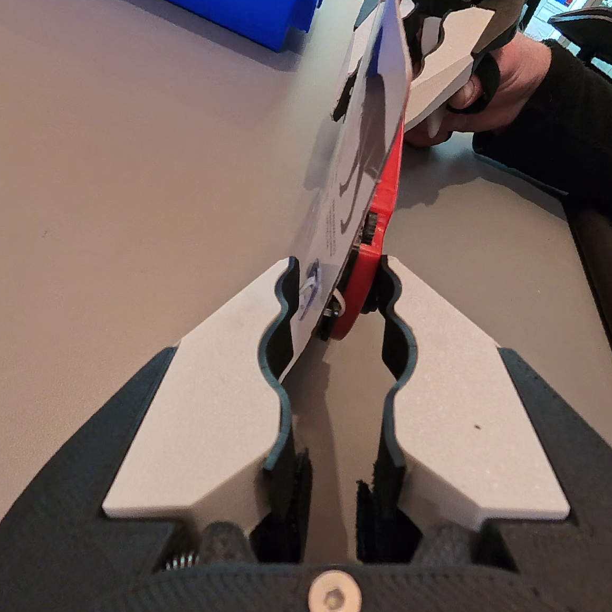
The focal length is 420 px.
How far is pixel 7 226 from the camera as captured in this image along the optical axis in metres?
0.20

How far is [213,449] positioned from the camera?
0.07 meters

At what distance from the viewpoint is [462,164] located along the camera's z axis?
367 millimetres

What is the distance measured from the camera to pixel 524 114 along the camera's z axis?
0.34 m

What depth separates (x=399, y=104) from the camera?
0.341ft

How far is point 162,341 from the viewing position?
7.41 inches

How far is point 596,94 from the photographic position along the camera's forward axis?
324mm

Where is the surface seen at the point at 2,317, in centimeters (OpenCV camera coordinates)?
(-11.5, 0.4, 17.4)

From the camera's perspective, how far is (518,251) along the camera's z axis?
0.32 meters

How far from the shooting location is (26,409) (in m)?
0.16

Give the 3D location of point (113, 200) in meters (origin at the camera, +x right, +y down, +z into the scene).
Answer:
(-0.095, -0.053, 0.222)

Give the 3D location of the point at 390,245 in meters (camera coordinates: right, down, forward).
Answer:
(0.057, -0.040, 0.274)

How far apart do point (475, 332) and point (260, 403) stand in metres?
0.05
